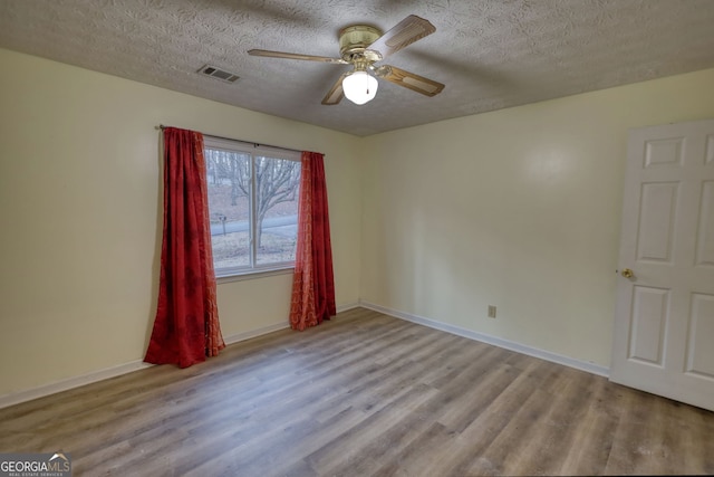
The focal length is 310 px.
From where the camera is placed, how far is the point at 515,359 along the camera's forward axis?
9.90 feet

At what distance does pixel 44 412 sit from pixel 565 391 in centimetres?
378

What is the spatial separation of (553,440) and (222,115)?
376 cm

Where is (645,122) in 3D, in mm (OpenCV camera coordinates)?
(2301, -926, 2479)

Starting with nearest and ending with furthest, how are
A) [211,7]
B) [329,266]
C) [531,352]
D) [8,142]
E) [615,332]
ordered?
[211,7], [8,142], [615,332], [531,352], [329,266]

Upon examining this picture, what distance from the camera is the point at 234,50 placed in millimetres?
2113

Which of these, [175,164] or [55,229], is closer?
[55,229]

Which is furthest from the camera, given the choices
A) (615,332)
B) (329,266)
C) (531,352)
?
(329,266)

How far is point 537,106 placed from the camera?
299 centimetres

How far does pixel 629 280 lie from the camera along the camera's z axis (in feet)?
8.23

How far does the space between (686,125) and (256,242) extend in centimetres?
386

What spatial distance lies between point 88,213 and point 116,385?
1386 mm

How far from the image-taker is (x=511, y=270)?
10.5 feet

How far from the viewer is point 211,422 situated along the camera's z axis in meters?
2.04

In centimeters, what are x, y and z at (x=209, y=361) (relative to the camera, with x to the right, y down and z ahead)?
(-138, 115, 290)

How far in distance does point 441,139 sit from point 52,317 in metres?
3.98

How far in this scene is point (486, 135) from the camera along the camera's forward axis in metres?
3.32

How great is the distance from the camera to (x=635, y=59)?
2135mm

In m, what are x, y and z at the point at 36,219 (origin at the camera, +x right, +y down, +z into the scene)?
(-2.34, -0.14, 2.26)

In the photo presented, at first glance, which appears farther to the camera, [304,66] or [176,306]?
[176,306]

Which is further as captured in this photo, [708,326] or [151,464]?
[708,326]

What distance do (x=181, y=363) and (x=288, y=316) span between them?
4.19 ft

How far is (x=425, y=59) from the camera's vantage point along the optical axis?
2211 mm
